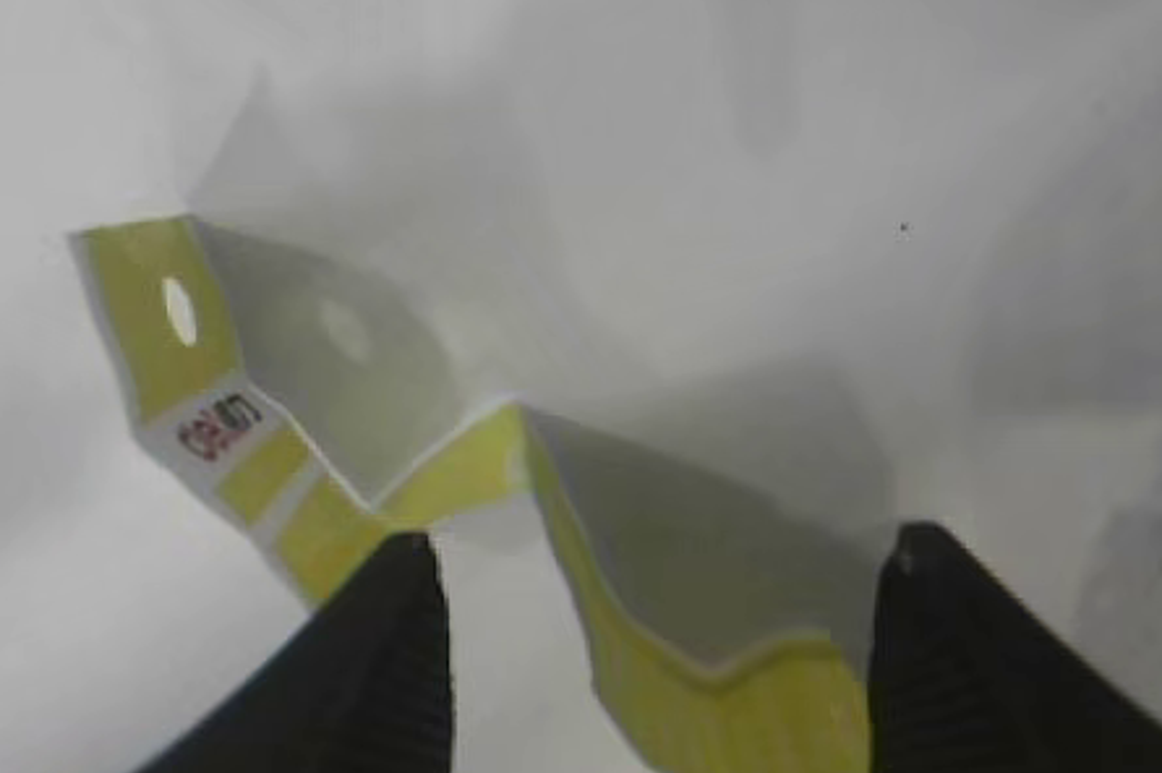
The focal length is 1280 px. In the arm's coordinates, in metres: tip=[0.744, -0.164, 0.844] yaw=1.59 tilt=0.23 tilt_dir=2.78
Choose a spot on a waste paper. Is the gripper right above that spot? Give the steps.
Waste paper: pixel (481, 505)
Where the gripper would land: (617, 418)
Offset right in the image ≈ -0.017 m
Offset up in the image ≈ -0.011 m
Image right, in the arm's axes = (cos(yaw), sin(yaw)) = (cos(1.59), sin(1.59)) = (-0.019, 1.000)
Image up, in the arm's axes = (-sin(yaw), cos(yaw)) = (-1.000, -0.019)
Move = offset right * image right + offset up * image up = -0.017 * (-0.019, 1.000) + (-0.011) * (-1.000, -0.019) = (0.011, -0.017) m
Goal = tip + move = (0.744, -0.164) + (0.011, -0.017) = (0.755, -0.181) m
Length of the move = sqrt(0.011^2 + (-0.017)^2) = 0.02025 m
Lined up (within 0.02 m)? 0.02025 >= 0.02, so no
